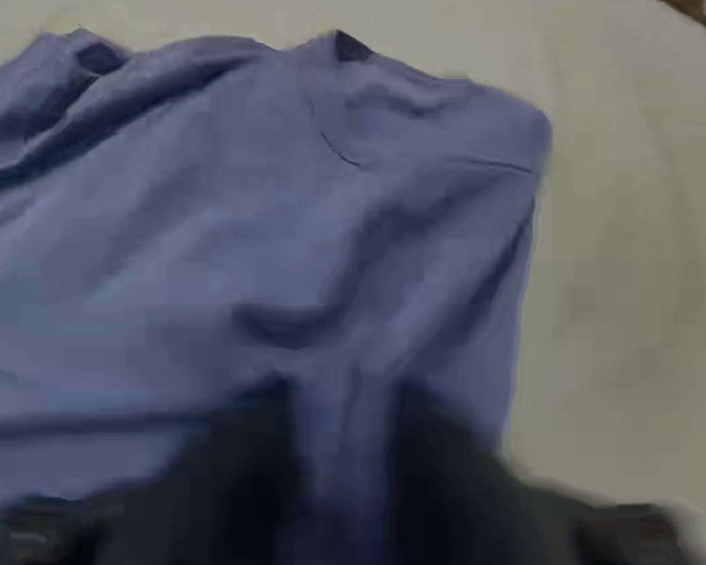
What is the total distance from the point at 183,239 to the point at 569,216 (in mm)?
173

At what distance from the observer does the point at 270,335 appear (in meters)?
0.142

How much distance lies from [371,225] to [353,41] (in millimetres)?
121

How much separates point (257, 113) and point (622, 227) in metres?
0.193

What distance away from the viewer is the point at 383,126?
0.185m

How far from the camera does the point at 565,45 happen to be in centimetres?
25.7

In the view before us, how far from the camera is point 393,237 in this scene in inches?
6.26

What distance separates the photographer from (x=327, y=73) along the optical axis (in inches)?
7.45

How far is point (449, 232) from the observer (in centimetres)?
16.7

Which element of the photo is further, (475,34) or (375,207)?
(475,34)

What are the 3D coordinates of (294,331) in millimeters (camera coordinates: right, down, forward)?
(-22, 19, 143)

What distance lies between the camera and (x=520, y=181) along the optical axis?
0.176 m

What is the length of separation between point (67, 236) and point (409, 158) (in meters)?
0.171

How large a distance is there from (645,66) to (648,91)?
0.076 meters

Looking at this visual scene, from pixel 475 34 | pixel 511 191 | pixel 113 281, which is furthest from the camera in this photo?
pixel 475 34

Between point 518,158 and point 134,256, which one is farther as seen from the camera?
point 518,158

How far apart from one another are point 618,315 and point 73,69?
1.086 feet

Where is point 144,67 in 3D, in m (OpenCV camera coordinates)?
(-0.125, -0.124, 0.178)

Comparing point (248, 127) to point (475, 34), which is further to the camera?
point (475, 34)

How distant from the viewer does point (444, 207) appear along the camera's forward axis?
0.169 m

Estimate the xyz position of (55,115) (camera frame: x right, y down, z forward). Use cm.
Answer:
(-18.8, -9.7, 17.4)

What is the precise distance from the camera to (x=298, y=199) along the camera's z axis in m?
0.164

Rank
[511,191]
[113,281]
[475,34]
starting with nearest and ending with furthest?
[113,281] < [511,191] < [475,34]
